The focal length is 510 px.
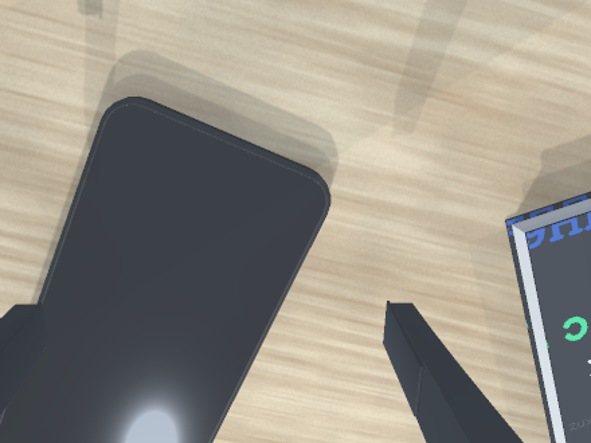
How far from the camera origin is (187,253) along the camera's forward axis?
16.1cm

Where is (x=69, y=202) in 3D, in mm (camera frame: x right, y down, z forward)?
(-73, -6, 159)

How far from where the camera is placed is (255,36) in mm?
150

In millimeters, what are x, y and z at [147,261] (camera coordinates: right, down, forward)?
(-48, 13, 160)

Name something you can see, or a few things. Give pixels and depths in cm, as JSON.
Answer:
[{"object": "phone", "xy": [153, 312], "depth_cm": 16.6}]

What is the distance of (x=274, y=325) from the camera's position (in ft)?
0.60

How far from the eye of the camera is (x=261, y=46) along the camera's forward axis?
0.15 meters

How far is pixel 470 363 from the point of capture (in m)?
0.20

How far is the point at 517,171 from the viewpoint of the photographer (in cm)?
17.3

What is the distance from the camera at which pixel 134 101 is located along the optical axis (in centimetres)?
14.4

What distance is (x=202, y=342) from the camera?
17.2 centimetres
